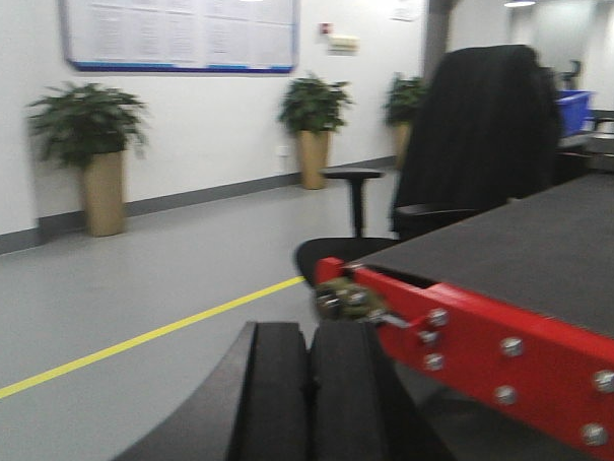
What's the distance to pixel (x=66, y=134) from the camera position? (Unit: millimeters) about 2917 millimeters
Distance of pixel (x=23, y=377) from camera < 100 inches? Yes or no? yes
